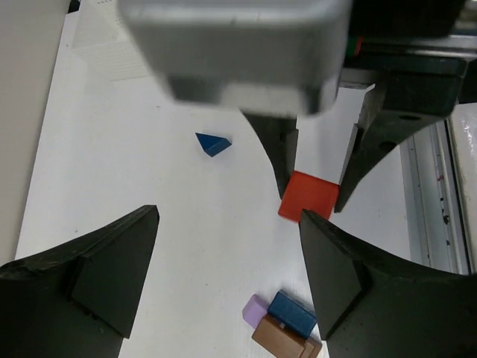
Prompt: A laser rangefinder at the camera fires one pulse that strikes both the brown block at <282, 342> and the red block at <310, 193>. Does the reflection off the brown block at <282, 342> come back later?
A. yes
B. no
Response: A

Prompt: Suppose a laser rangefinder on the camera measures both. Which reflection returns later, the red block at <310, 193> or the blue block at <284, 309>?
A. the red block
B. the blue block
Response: B

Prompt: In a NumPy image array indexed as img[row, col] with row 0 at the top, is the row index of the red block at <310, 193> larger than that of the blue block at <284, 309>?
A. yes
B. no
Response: B

